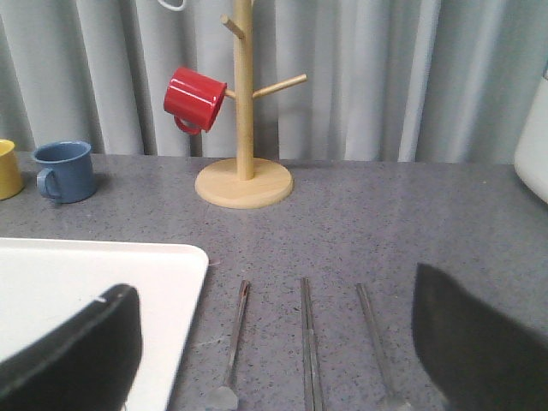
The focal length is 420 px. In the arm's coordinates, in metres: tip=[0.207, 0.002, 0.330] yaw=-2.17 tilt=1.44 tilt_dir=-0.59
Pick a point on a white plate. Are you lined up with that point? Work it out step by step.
White plate: at (50, 277)
Spot straight below the gripper: below the image
Offset right in the image ≈ -0.253 m
Offset up in the image ≈ 0.271 m
Image right, in the arm's axes = (cos(yaw), sin(yaw)) = (cos(-2.17), sin(-2.17)) = (-0.564, -0.826)
Image up, in the arm's axes = (-sin(yaw), cos(yaw)) = (0.826, -0.564)
Move = offset right * image right + offset up * image up = -0.253 * (-0.564, -0.826) + 0.271 * (0.826, -0.564) = (0.367, 0.056) m
Target = tip + move = (0.207, 0.002) + (0.367, 0.056) = (0.574, 0.058) m
Length of the move = sqrt(0.367^2 + 0.056^2) = 0.371 m
Lined up (within 0.02 m)? 0.371 >= 0.02, so no
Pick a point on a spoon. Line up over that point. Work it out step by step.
Spoon: at (221, 398)
Spot straight below the gripper: below the image
Offset right in the image ≈ -0.055 m
Offset up in the image ≈ 0.134 m
Image right, in the arm's axes = (cos(yaw), sin(yaw)) = (cos(-2.17), sin(-2.17)) = (-0.564, -0.826)
Image up, in the arm's axes = (-sin(yaw), cos(yaw)) = (0.826, -0.564)
Move = offset right * image right + offset up * image up = -0.055 * (-0.564, -0.826) + 0.134 * (0.826, -0.564) = (0.142, -0.030) m
Target = tip + move = (0.207, 0.002) + (0.142, -0.030) = (0.349, -0.028) m
Length of the move = sqrt(0.142^2 + (-0.030)^2) = 0.145 m
Lined up before the move (within 0.02 m)? 0.145 >= 0.02, so no
